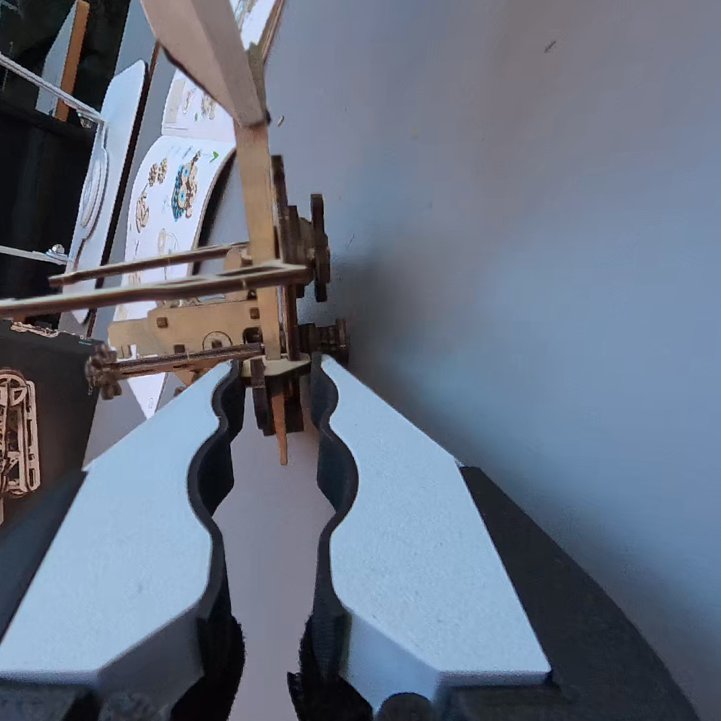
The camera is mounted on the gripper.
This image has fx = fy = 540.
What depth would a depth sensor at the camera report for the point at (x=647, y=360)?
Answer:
Approximately 4.1 inches
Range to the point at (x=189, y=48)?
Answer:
Approximately 4.7 inches
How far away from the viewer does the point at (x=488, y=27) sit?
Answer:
Approximately 6.1 inches
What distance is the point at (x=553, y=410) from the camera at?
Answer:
Approximately 4.5 inches
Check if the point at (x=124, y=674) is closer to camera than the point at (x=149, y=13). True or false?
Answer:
True
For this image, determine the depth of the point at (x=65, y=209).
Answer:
Approximately 49.2 inches
